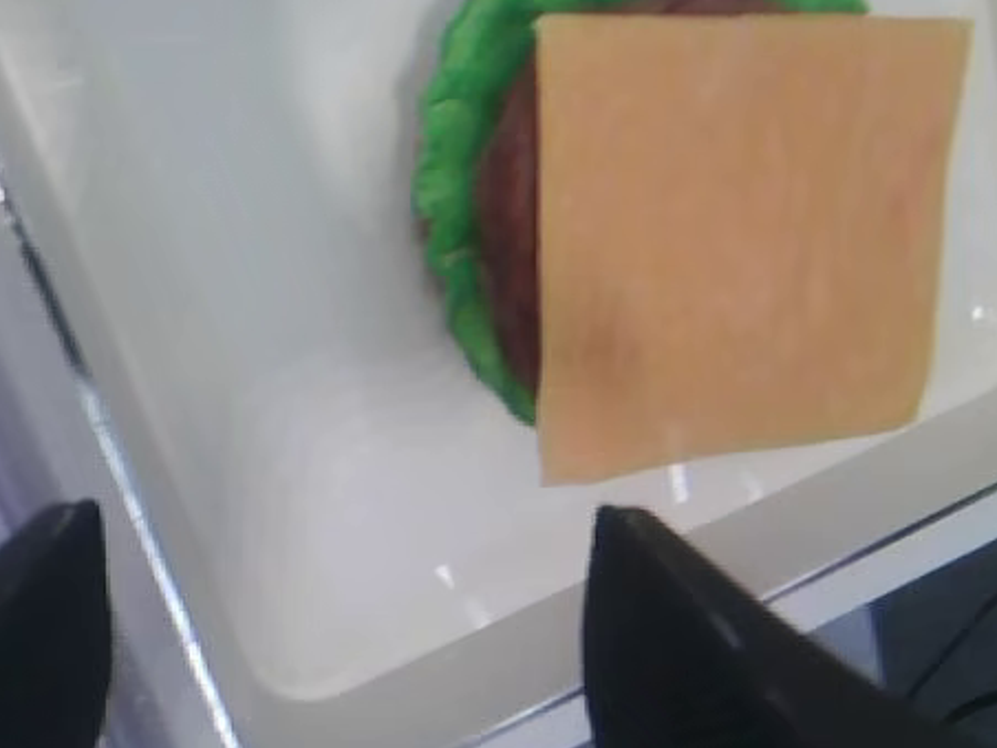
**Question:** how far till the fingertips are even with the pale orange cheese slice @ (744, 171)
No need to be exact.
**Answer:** 0.09 metres

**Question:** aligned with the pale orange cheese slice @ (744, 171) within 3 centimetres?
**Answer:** no

